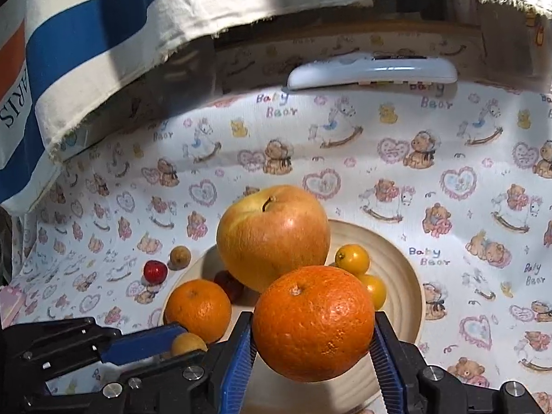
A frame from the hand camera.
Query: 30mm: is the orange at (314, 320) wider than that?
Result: yes
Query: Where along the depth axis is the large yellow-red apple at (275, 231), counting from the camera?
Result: 180mm
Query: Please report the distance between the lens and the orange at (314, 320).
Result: 93mm
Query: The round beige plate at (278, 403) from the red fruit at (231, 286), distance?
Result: 101mm
